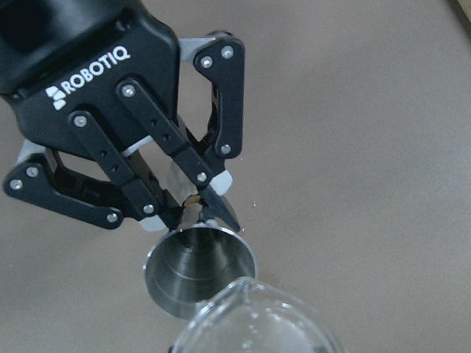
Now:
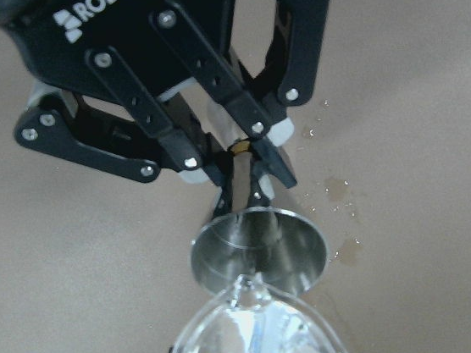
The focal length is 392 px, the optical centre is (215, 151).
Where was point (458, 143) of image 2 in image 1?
[368, 230]
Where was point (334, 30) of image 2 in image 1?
[257, 137]
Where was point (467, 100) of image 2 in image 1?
[369, 192]
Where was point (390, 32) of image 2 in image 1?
[302, 138]
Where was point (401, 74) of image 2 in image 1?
[313, 172]
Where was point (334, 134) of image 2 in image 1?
[263, 223]
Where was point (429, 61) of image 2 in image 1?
[334, 161]
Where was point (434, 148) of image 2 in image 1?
[349, 234]
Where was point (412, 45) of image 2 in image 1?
[319, 148]
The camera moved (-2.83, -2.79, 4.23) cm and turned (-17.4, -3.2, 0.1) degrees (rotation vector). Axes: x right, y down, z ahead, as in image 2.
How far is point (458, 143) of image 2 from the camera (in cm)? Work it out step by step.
Same point in image 1: (368, 230)
Lens distortion: small
With the camera's turn undone = (368, 230) rotated by (17.4, 3.2, -0.1) degrees = (392, 110)
Shift in x = 392 - 458 = -66 px
Pixels from centre = 392 - 215 = 177 px
Depth = (focal length * move right - pixels from centre * move ahead) / shift = (392 * (-2.83) - 177 * 4.23) / (-66) = (-1109.36 - 748.71) / (-66) = -1858.07 / (-66) = 28.2 cm
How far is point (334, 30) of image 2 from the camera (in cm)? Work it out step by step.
Same point in image 1: (257, 137)
Lens distortion: small
With the camera's turn undone = (257, 137) rotated by (17.4, 3.2, -0.1) degrees = (283, 12)
Shift in x = 283 - 334 = -51 px
Pixels from centre = 283 - 215 = 68 px
Depth = (focal length * move right - pixels from centre * move ahead) / shift = (392 * (-2.83) - 68 * 4.23) / (-51) = (-1109.36 - 287.64) / (-51) = -1397 / (-51) = 27.4 cm
